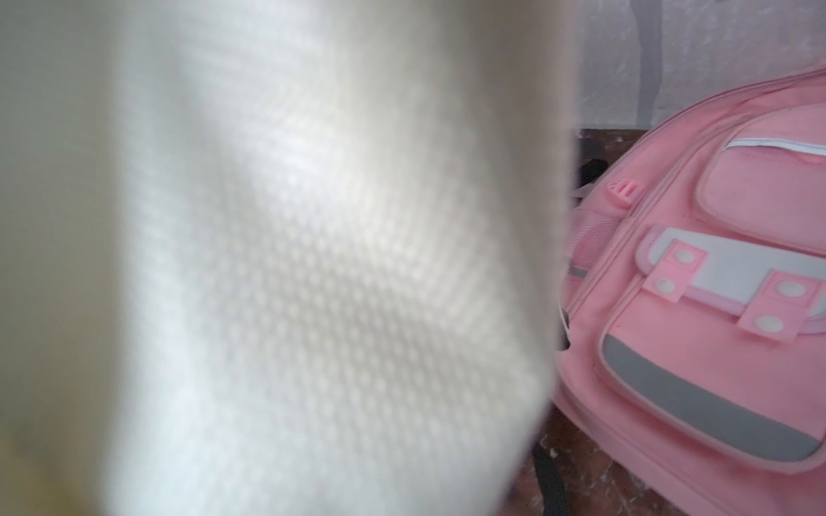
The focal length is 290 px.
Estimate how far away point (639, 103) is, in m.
0.432
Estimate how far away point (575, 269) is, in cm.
30.3
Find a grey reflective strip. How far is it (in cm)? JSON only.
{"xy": [747, 431], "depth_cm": 17.2}
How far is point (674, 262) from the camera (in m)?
0.252
